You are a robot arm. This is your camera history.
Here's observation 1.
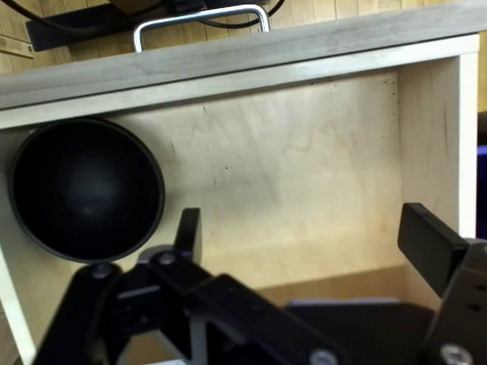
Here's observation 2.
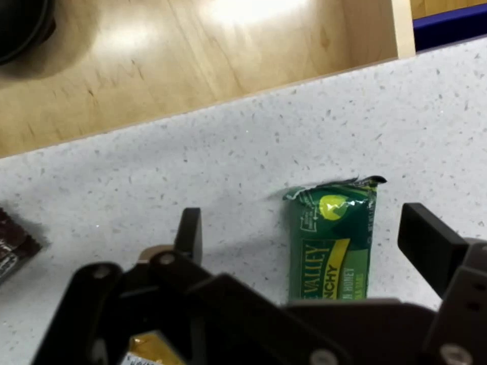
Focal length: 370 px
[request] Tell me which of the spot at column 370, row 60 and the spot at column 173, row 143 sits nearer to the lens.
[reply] The spot at column 173, row 143
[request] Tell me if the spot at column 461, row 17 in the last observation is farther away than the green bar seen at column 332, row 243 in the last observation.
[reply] Yep
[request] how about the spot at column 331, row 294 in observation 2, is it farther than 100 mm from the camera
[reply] Yep
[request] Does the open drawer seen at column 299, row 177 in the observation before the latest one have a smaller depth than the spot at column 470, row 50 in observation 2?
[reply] Nope
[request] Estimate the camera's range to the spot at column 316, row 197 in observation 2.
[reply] About 191 mm
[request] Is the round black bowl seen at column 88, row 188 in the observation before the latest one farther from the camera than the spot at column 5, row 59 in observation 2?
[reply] Yep
